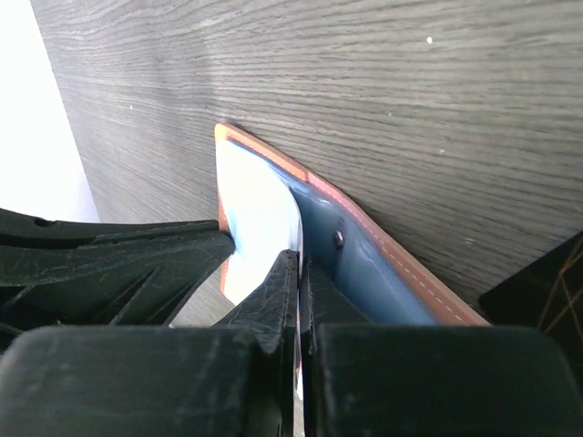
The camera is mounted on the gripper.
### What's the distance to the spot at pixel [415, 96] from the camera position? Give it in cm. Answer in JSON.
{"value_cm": 9.7}

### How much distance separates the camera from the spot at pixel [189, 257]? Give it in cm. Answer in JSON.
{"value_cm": 19.0}

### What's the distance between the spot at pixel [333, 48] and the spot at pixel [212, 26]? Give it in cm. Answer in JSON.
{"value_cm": 7.2}

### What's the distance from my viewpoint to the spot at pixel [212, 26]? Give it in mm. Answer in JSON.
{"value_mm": 162}

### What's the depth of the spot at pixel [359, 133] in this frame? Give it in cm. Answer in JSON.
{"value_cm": 11.6}

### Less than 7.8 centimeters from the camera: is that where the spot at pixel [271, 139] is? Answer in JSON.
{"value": false}

